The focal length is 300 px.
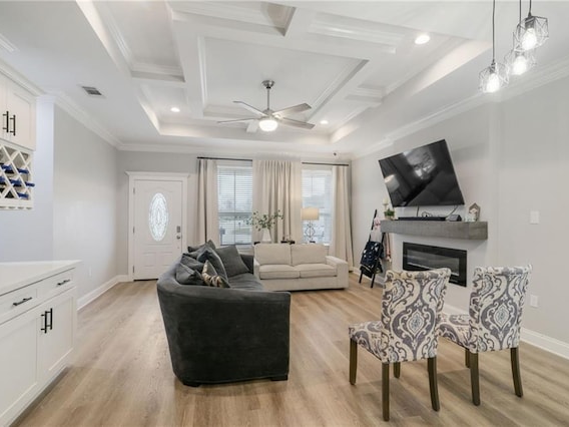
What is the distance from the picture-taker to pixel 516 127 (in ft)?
10.9

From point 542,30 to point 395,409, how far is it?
7.93 feet

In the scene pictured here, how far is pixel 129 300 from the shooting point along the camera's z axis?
4606mm

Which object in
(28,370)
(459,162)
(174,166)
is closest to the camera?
(28,370)

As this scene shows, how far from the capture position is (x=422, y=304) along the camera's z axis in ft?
6.40

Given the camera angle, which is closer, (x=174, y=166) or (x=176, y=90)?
(x=176, y=90)

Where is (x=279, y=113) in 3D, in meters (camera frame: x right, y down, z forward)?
(-0.06, -1.25, 3.74)

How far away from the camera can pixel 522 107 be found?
3.25 metres

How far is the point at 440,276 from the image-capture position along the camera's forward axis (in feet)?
6.39

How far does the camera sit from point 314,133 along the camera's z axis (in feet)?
19.9

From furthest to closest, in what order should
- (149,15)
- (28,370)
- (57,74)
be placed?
(57,74) → (149,15) → (28,370)

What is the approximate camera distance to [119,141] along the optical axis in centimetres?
572

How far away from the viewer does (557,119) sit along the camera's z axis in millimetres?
2925

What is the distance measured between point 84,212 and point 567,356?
6.03 metres

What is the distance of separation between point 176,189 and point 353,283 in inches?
159

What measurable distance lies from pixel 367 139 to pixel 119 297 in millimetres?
5116

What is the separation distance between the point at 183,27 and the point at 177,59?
0.93 metres

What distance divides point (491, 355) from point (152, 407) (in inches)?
119

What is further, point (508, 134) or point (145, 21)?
point (508, 134)

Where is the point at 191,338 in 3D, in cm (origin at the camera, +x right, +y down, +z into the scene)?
(-70, 95, 226)

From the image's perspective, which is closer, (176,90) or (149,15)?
(149,15)

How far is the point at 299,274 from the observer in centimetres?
507

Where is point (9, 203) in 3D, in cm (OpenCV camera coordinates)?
(-218, -8, 236)
